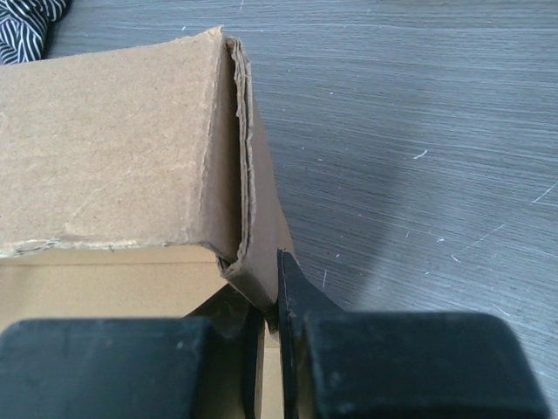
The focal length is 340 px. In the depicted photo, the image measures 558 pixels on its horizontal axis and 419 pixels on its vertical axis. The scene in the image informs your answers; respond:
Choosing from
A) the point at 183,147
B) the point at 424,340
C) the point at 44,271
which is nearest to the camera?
the point at 424,340

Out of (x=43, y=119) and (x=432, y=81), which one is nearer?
(x=43, y=119)

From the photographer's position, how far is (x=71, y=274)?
0.866 ft

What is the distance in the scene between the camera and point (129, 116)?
7.4cm

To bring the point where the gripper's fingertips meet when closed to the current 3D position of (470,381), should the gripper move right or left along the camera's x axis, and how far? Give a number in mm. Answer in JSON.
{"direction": "right", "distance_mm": 20}

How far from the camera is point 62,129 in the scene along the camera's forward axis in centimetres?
7.5

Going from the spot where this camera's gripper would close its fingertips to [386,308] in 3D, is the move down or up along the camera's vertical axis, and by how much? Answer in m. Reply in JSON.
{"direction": "down", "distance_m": 0.063}

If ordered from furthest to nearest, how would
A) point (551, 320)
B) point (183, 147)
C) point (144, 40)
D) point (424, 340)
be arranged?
point (144, 40), point (551, 320), point (183, 147), point (424, 340)

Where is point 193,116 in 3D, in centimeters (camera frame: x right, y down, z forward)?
(-1.6, -2.0, 7.0)

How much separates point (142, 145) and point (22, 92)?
43mm

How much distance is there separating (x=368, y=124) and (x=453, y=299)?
163 mm

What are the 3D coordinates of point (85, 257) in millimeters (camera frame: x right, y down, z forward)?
(-146, 34, 263)

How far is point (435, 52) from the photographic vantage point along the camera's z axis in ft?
0.93

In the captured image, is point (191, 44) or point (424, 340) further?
point (191, 44)

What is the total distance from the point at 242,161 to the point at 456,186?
246mm

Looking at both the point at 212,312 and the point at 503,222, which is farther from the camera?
the point at 503,222

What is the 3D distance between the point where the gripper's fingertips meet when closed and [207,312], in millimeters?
70

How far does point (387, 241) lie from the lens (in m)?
0.29

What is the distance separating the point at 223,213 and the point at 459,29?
12.01 inches

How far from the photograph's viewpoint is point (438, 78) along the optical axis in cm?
28.3

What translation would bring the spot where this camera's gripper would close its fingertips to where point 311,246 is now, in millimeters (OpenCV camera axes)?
(37, 13, 173)

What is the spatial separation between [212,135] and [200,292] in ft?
0.65

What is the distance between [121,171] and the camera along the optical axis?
6.7 cm

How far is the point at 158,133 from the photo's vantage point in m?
0.07

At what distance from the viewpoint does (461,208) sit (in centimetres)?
26.9

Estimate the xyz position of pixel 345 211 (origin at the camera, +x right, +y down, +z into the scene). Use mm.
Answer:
(64, -2, 310)
